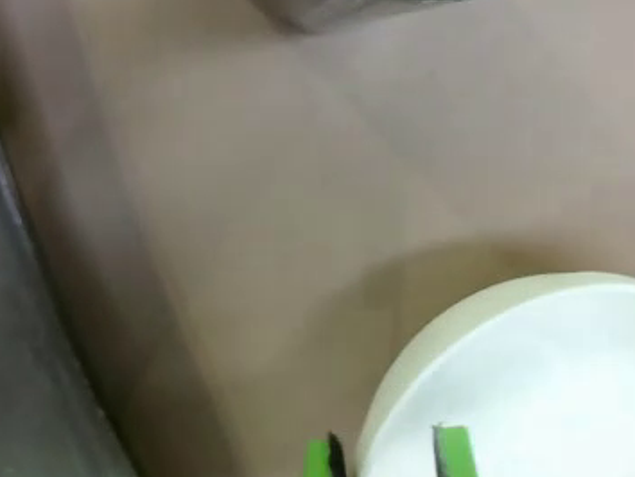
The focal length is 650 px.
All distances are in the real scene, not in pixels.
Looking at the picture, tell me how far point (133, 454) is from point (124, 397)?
0.020m

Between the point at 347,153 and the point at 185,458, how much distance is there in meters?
0.099

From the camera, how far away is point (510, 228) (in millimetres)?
184

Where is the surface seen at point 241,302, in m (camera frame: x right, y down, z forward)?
(-0.020, 0.017, 0.171)

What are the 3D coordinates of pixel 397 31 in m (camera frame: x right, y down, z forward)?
(0.020, -0.053, 0.161)

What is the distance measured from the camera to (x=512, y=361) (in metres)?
0.158

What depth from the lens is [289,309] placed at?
175 mm

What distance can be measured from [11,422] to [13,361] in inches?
0.78

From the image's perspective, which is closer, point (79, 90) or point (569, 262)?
point (79, 90)

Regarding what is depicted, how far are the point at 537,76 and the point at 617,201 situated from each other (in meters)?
0.051

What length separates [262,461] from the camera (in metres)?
0.186

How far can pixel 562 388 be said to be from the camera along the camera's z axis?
0.163 metres

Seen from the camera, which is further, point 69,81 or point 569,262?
point 569,262

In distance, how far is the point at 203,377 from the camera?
17.5 centimetres

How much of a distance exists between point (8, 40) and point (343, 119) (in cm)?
8.7

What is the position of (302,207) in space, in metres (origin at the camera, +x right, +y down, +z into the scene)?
(-0.004, -0.008, 0.168)

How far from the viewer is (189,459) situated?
18.1 centimetres

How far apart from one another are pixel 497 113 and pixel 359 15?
4.8cm

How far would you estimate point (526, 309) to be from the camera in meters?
0.145

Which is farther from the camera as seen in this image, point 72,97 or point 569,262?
point 569,262

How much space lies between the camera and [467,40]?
0.166 metres
